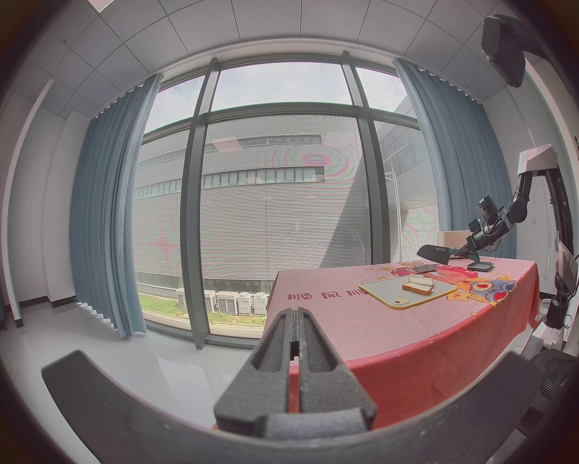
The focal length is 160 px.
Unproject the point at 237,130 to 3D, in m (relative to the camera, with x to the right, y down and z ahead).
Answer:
(-0.086, -0.166, 0.225)

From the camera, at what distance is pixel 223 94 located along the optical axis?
22.6cm

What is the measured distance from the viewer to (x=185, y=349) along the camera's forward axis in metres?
0.187

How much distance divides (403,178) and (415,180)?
0.027 m

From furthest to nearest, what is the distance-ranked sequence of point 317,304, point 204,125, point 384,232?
point 204,125
point 384,232
point 317,304

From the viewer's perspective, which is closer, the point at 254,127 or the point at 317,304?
the point at 317,304

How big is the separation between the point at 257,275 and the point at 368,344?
0.680 ft

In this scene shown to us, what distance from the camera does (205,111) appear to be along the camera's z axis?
0.210 m

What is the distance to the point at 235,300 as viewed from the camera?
0.750 ft

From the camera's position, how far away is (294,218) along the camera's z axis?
0.228 meters

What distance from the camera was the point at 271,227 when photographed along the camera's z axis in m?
0.228

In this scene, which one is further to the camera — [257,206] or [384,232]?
[257,206]

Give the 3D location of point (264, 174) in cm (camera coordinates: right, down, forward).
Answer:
(-3.8, -8.6, 22.8)

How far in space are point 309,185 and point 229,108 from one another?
0.625ft

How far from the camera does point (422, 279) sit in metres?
0.074

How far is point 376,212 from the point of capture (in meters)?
0.207

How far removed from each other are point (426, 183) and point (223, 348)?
1.496 feet

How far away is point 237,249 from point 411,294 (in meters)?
0.215

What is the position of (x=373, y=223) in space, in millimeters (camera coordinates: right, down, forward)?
(124, -12, 218)

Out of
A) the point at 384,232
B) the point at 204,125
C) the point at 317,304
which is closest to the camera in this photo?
the point at 317,304

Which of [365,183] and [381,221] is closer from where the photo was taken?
[381,221]

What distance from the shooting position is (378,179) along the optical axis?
0.650ft

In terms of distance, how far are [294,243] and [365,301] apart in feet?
0.545
